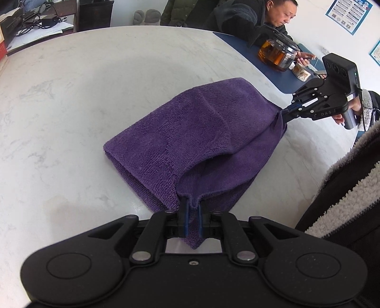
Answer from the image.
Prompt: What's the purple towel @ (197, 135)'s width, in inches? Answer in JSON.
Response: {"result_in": 6.3}

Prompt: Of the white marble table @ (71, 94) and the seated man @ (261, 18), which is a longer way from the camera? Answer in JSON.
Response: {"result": "seated man"}

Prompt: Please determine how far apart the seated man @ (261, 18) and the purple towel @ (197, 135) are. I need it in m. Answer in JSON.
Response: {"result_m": 0.954}

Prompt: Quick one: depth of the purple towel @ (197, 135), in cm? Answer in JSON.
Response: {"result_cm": 22.3}

